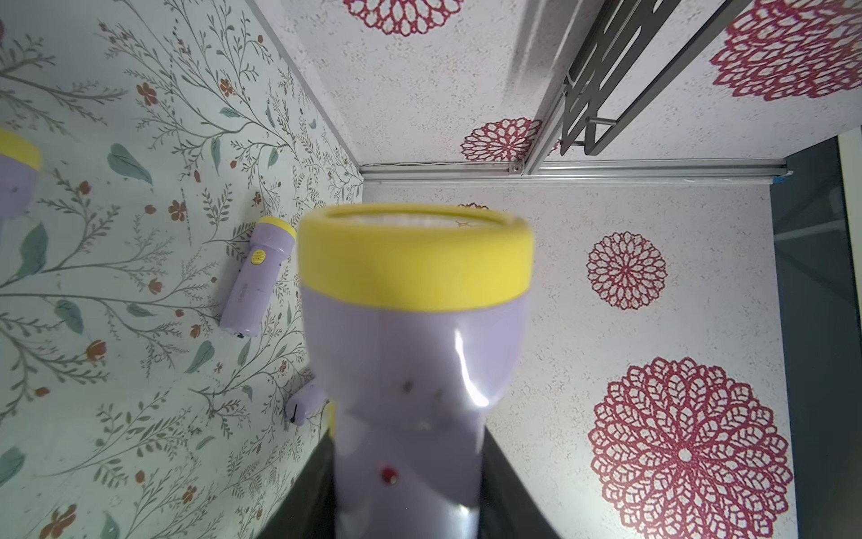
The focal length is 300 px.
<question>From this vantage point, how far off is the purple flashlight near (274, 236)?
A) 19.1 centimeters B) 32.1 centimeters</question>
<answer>B)</answer>
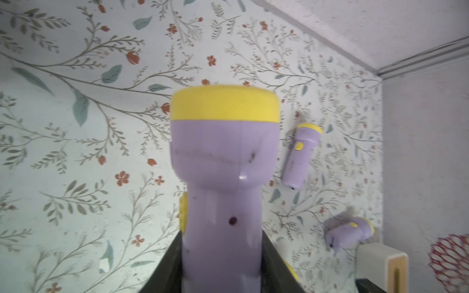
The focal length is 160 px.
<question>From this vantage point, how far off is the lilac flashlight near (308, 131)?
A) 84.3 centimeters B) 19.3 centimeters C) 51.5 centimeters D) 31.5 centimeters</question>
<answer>D)</answer>
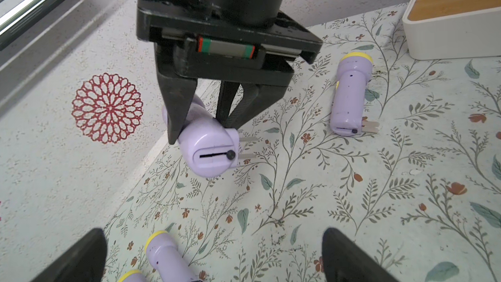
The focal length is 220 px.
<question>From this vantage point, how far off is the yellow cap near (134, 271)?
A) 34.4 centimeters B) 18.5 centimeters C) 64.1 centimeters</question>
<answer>A)</answer>
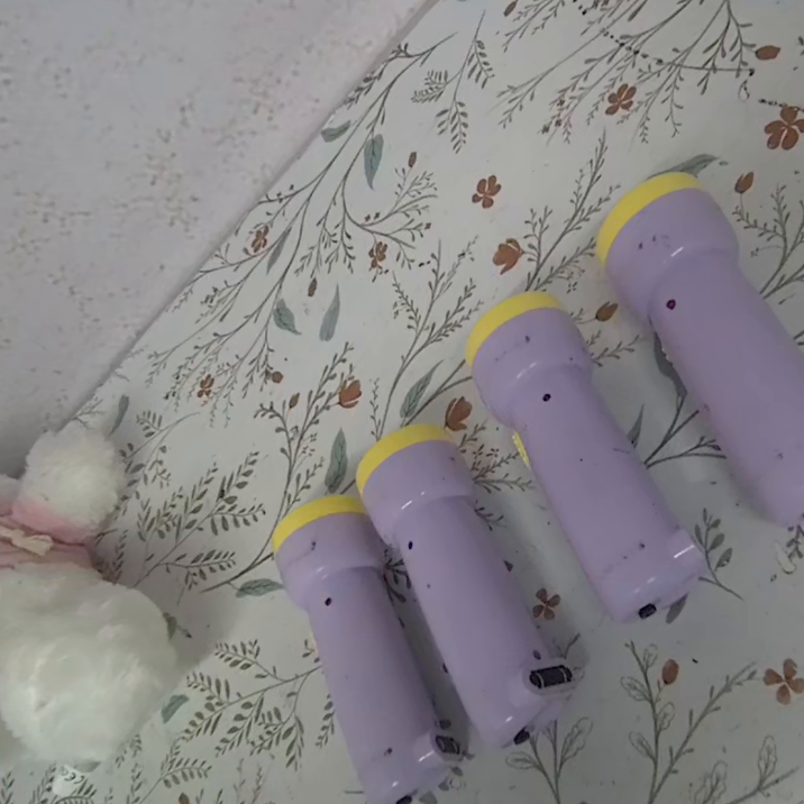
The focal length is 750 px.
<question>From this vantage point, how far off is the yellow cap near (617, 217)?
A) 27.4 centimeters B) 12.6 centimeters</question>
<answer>A)</answer>
